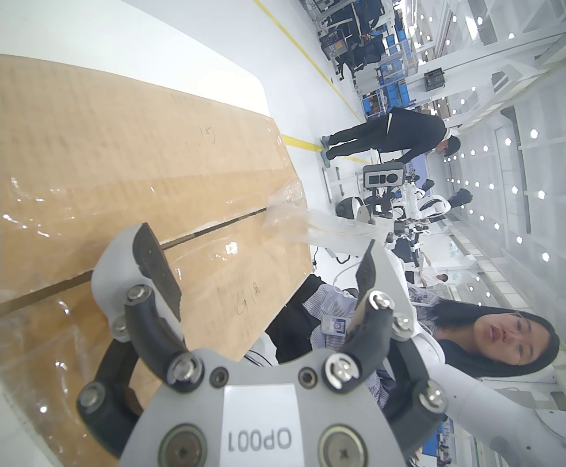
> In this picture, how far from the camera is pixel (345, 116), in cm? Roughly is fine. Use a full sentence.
The camera sees pixel (345, 116) at a depth of 482 cm.
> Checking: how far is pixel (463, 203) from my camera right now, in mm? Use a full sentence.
The distance from the camera to pixel (463, 203) is 2509 mm.
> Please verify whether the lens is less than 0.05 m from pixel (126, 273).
No.
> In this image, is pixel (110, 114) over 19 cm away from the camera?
No.
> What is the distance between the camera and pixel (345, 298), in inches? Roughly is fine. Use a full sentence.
Pixel (345, 298) sits 36 in from the camera.
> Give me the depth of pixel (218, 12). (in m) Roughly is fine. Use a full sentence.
The camera is separated from pixel (218, 12) by 1.52 m.
